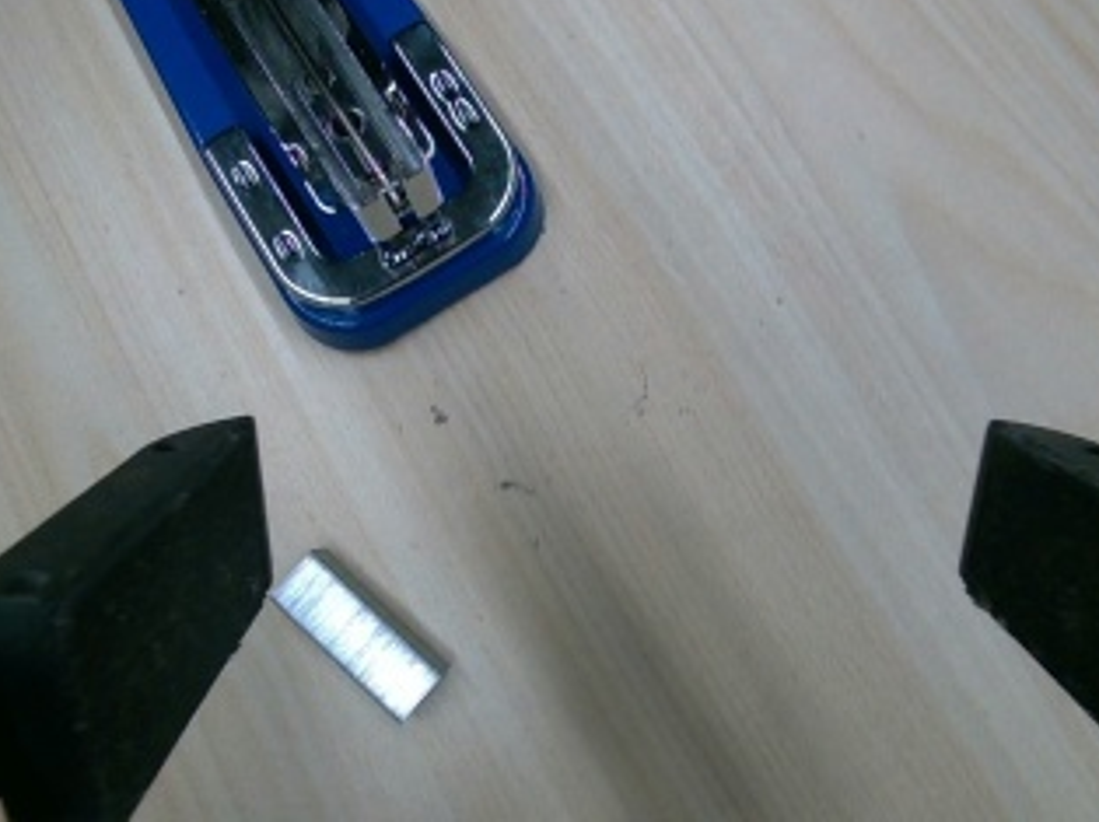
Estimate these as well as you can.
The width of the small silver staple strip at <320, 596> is 1.4 cm.
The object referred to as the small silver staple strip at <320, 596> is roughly 3.4 cm long.
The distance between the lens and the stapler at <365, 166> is 14.3 cm.
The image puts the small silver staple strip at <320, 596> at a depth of 14.8 cm.
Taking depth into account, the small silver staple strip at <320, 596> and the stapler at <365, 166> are 8.3 cm apart.
